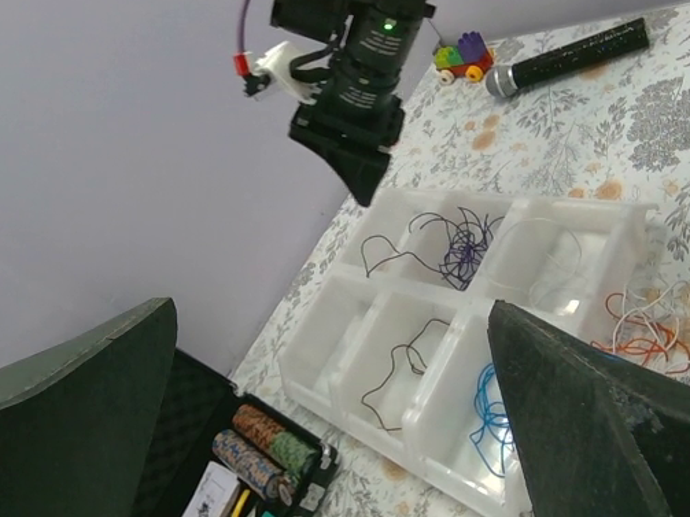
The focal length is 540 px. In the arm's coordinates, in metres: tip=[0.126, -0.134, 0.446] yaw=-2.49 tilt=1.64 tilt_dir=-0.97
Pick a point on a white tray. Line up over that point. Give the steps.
White tray: pixel (438, 399)
Where the gripper would land: below the picture
Gap right in the picture ~ -0.134 m
Gap up in the picture ~ 0.181 m
Picture right, in the arm's axes = (cos(yaw), sin(yaw)) = (cos(-2.49), sin(-2.49)) = (-0.795, -0.606)
Picture up, in the arm's axes = (-sin(yaw), cos(yaw)) = (0.606, -0.795)
Move = gap right * picture right + gap up * picture up = -0.134 * (-0.795, -0.606) + 0.181 * (0.606, -0.795) = (0.216, -0.063) m
Target = tip + move = (0.126, -0.134) + (0.216, -0.063) = (0.342, -0.197) m
Distance to move = sqrt(0.216**2 + (-0.063)**2) = 0.225 m
Lined up before the move (within 0.02 m)? 0.225 >= 0.02, so no
